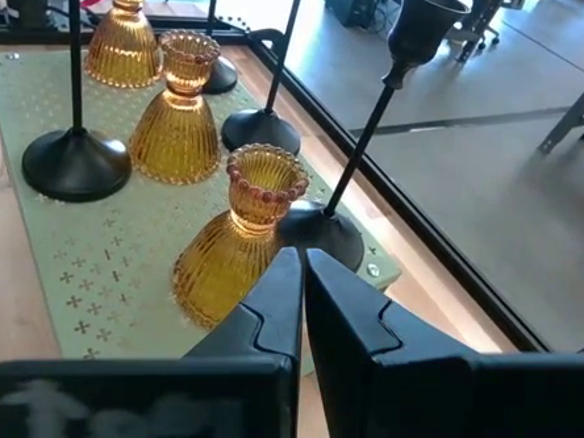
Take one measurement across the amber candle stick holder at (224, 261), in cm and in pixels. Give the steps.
Actual span ≈ 10.5 cm
Edges: (194, 322), (282, 149)
Span in pixels = √((282 − 194)² + (322 − 149)²) = 194 px
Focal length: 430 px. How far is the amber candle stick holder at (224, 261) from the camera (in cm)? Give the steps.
Depth = focal length × actual span / span in pixels = 430 × 10.5 / 194 = 23.3 cm
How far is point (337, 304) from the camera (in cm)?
7.6
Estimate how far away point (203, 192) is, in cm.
30.7
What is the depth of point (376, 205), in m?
0.567
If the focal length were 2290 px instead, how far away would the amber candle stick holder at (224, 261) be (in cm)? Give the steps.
Depth = focal length × actual span / span in pixels = 2290 × 10.5 / 194 = 123.9 cm
